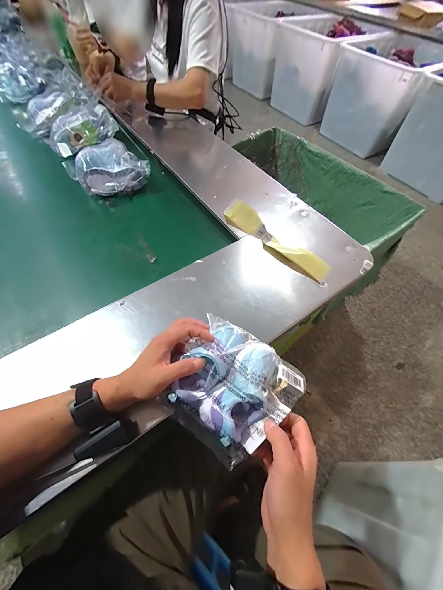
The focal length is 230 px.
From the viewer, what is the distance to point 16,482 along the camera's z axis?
0.29 meters

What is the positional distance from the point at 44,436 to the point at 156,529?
9.72 inches

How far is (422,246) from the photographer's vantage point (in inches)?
62.89

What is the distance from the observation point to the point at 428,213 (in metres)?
1.79

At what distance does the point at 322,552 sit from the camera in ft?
1.39

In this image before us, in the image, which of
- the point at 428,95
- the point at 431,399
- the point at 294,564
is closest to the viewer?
the point at 294,564

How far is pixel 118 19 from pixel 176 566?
1951mm

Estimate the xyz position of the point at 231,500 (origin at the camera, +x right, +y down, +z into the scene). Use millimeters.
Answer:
(31, 632, 714)

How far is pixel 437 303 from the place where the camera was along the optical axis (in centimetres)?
134.9

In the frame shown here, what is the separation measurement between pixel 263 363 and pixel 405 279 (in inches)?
61.23

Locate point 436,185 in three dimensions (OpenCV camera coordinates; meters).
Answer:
(1.700, -0.872, 1.842)

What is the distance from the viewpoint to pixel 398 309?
132.6 centimetres

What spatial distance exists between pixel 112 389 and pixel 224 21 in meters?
1.34

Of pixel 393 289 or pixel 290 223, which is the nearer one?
pixel 290 223

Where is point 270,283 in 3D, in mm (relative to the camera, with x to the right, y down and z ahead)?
(109, -26, 515)

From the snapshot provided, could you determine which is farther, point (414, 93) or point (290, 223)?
point (414, 93)

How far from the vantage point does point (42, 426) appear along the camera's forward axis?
0.973 ft

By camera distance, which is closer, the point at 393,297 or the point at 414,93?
the point at 393,297

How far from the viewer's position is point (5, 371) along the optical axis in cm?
40.4

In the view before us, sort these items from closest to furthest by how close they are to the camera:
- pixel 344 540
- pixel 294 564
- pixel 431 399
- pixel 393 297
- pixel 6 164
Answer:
pixel 294 564
pixel 344 540
pixel 6 164
pixel 431 399
pixel 393 297

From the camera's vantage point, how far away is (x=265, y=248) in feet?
1.86

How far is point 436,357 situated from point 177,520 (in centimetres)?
140.8

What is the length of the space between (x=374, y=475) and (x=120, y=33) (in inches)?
81.23
